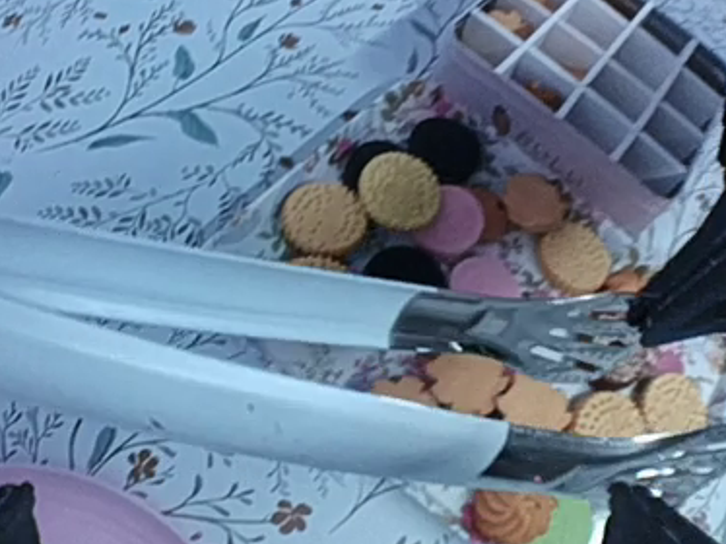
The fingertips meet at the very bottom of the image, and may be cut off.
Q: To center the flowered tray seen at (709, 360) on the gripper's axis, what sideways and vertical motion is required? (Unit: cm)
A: 24.8 cm right, then 16.4 cm down
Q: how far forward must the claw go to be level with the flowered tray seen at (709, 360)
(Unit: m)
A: about 0.222 m
